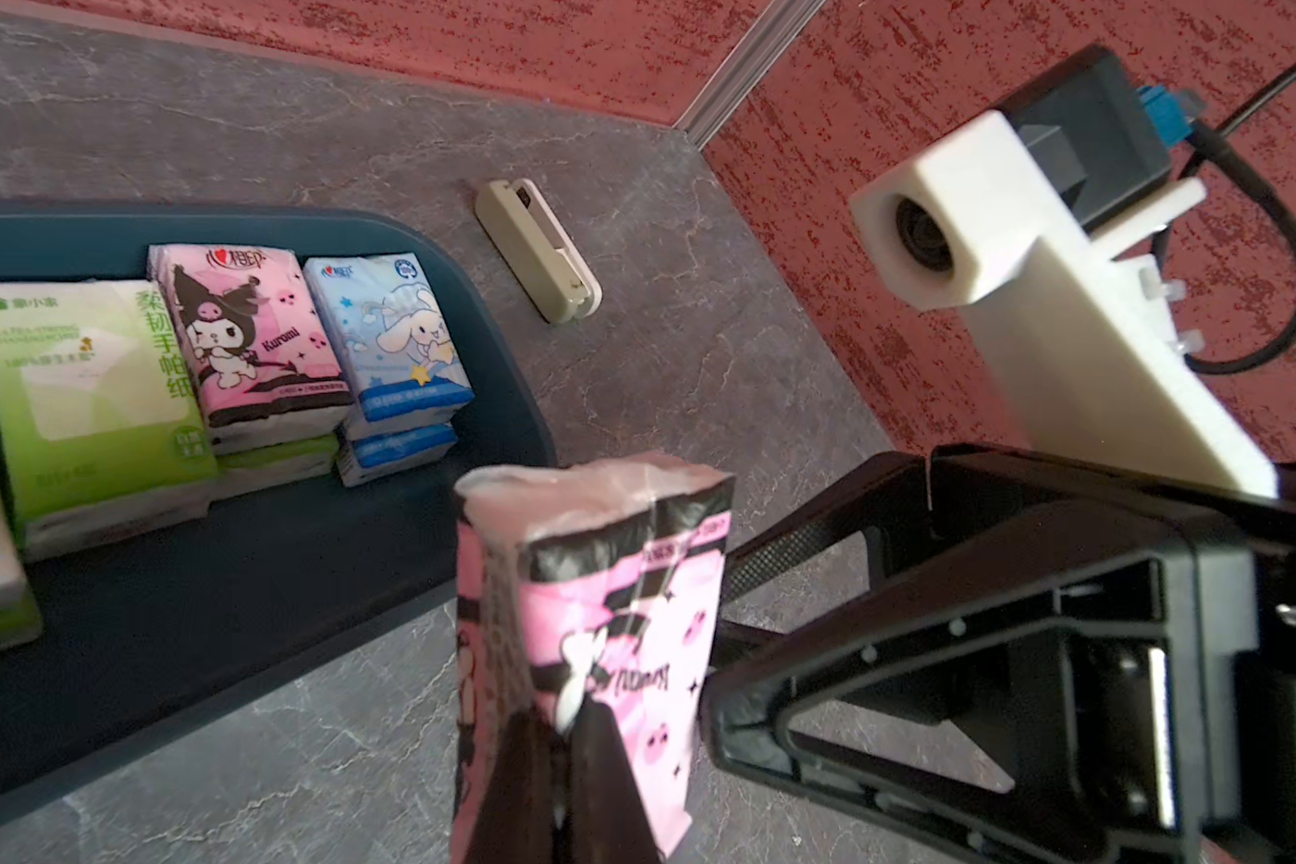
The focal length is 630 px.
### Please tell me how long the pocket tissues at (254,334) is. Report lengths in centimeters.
approx. 7.7 cm

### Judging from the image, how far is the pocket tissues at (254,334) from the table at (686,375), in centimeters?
approx. 32.9 cm

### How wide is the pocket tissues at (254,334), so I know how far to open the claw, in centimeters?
approx. 5.0 cm

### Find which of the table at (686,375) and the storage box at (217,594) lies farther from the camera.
the table

